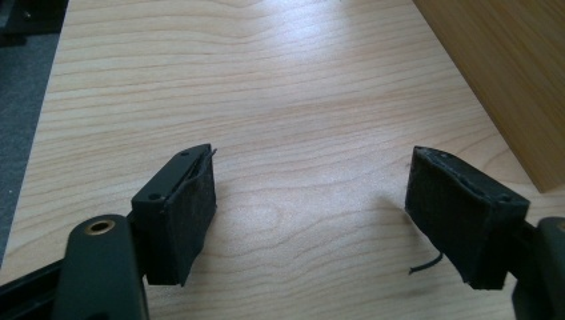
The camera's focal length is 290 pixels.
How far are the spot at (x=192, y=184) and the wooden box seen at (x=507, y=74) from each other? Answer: ~0.128 m
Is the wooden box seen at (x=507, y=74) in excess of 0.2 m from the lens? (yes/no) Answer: no
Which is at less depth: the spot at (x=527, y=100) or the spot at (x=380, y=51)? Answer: the spot at (x=527, y=100)
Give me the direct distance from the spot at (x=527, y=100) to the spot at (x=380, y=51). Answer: ~0.065 m
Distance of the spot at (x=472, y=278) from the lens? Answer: ~0.067 m
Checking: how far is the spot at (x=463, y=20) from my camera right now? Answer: ~0.133 m
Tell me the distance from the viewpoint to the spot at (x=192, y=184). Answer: ~0.073 m
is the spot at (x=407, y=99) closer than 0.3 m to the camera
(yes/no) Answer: yes
